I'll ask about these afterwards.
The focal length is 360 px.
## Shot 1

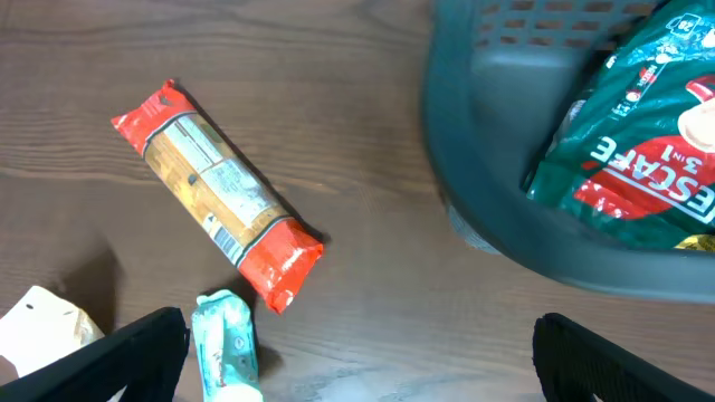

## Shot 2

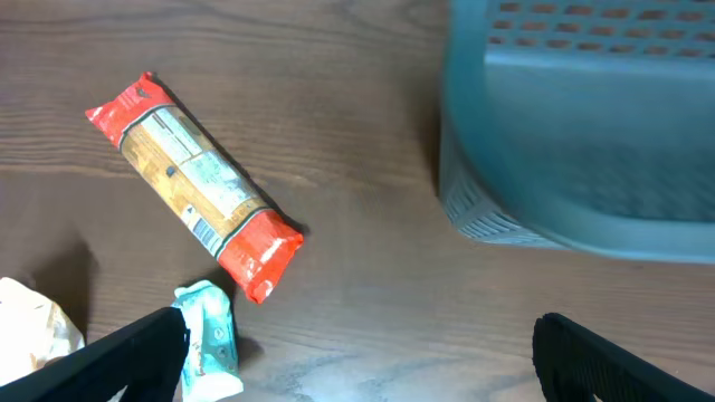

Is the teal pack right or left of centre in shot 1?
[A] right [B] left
B
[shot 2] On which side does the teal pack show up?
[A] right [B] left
B
